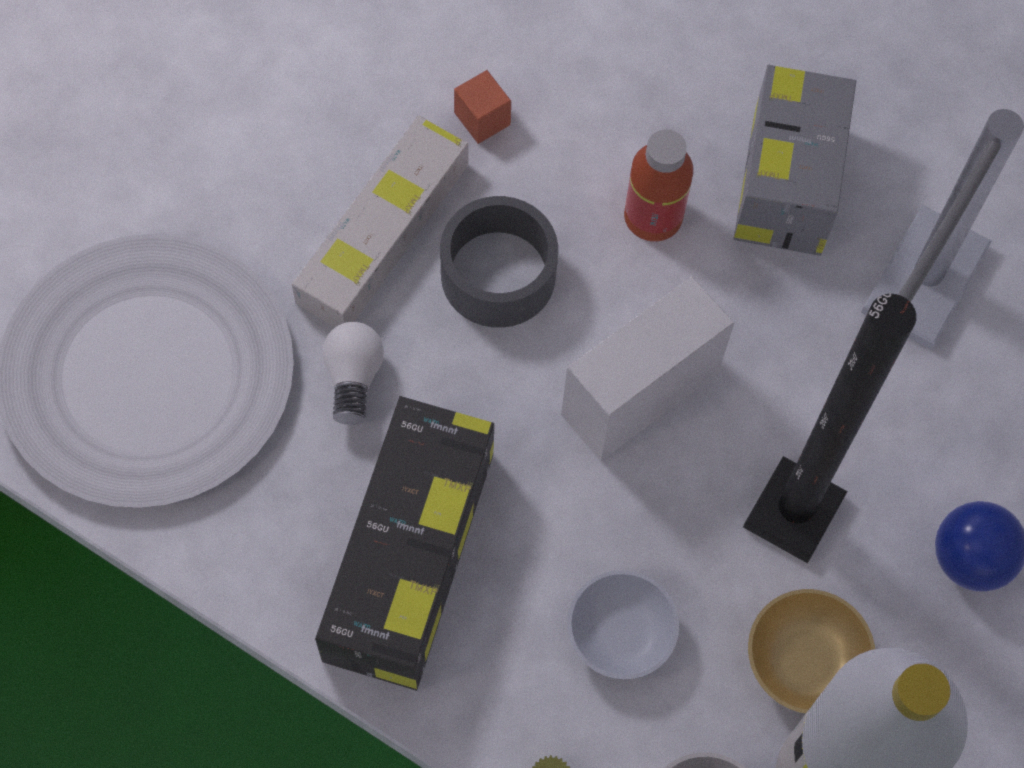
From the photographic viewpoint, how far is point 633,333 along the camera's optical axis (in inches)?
54.67

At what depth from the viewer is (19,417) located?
4.734 ft

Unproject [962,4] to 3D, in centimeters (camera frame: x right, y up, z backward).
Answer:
(38.5, 32.4, -161.8)

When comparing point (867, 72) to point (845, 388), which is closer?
point (845, 388)

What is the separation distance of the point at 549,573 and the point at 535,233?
10.74 inches

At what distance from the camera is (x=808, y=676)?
1.390 meters

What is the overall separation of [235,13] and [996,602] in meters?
0.784

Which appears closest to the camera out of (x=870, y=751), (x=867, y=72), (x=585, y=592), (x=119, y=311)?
(x=870, y=751)

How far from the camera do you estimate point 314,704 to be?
2229 mm

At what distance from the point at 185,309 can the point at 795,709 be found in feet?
1.841

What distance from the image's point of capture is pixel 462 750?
136.9 cm

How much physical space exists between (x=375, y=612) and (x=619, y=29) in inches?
22.23

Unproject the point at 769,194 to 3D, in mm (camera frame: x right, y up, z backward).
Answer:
(198, 146, -1458)

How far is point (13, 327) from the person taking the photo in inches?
57.85

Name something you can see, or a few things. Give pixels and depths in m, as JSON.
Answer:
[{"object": "bowl", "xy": [804, 645], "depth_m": 1.399}]

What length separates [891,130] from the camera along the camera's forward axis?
5.151ft

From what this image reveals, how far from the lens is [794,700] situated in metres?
1.374

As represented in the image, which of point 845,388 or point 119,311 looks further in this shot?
point 119,311
